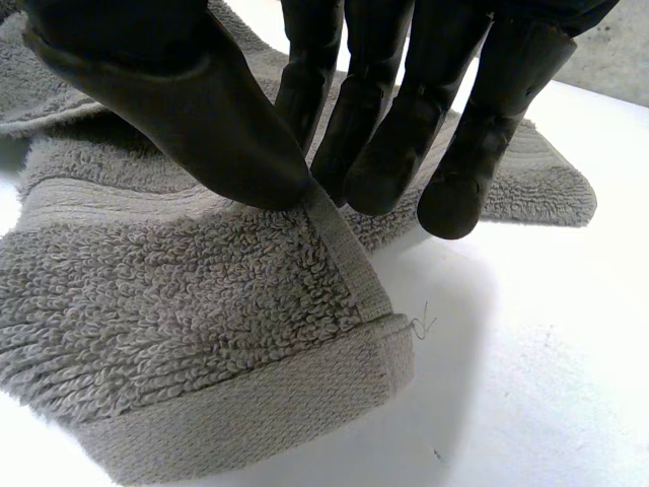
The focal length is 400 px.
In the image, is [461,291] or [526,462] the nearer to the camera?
[526,462]

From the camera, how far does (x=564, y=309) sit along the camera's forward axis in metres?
0.171

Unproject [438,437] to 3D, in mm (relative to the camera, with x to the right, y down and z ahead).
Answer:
(35, 59, 118)

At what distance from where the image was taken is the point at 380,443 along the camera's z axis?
0.114 metres

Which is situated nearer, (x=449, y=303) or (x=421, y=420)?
(x=421, y=420)

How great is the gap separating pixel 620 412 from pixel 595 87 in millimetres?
593

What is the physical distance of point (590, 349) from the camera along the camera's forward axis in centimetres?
15.6

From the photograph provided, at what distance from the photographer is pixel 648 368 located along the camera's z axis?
15.5 centimetres

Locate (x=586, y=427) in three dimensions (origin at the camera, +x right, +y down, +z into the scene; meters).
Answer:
(0.087, 0.061, 0.129)

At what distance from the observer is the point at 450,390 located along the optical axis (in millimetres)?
131

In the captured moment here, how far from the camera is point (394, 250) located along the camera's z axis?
0.593 ft

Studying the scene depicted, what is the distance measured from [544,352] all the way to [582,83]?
1.920 ft

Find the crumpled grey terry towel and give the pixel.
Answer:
(184, 305)

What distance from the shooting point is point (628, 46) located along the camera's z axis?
1.746ft

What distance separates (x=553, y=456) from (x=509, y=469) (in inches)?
0.65

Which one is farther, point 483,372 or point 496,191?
point 496,191

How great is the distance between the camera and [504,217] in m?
0.219

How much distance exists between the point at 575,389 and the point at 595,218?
0.474ft
